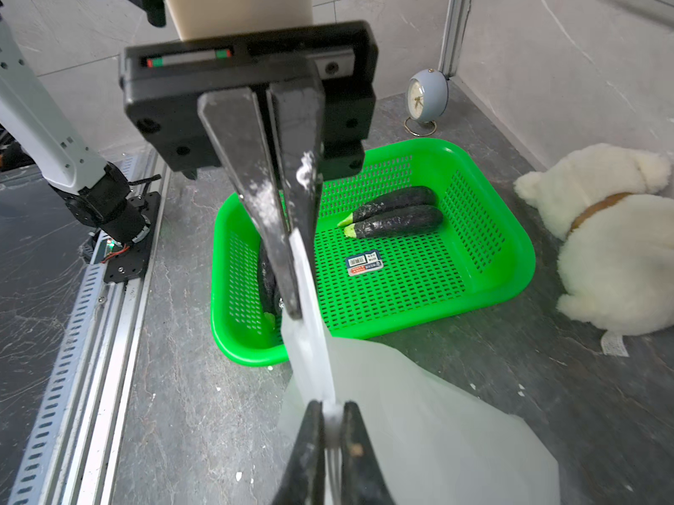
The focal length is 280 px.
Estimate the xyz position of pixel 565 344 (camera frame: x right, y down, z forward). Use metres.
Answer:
(0.280, 0.104, 0.344)

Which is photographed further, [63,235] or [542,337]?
[63,235]

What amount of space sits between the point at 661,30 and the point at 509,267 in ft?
1.013

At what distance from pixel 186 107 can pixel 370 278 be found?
1.121 ft

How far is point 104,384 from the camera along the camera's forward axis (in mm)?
394

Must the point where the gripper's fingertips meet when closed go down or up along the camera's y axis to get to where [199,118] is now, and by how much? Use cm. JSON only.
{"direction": "up", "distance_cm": 9.6}

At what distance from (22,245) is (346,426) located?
0.794 metres

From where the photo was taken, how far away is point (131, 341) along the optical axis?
0.424 metres

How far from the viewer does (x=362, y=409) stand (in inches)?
9.10

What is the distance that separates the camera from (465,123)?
1.930ft

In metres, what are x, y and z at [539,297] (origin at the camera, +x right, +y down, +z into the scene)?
(0.271, 0.056, 0.377)

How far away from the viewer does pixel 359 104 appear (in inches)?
5.08

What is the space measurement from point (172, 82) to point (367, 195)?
386mm

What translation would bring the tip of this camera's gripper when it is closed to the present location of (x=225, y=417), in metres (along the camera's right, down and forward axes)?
(-0.139, 0.140, 0.257)

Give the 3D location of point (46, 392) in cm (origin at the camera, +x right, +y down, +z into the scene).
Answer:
(-40.6, 18.3, 39.7)

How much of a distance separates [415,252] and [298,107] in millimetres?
358

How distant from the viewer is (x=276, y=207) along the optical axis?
103 millimetres

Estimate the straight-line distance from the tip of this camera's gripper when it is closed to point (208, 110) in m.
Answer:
0.108

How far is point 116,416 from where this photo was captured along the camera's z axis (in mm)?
369

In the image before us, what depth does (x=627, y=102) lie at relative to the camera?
37.2cm

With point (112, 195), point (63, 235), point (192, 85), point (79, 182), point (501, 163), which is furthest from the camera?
point (63, 235)

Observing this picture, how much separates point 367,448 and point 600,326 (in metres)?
0.389

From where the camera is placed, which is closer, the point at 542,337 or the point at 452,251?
the point at 542,337

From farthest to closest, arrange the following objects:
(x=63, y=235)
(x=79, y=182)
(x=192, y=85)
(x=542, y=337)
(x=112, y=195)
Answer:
(x=63, y=235), (x=112, y=195), (x=79, y=182), (x=542, y=337), (x=192, y=85)

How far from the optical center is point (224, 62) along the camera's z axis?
4.21 inches

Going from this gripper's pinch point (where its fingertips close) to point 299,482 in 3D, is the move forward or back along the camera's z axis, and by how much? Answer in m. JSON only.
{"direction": "back", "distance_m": 0.032}

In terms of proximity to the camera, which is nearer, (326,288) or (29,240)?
(326,288)
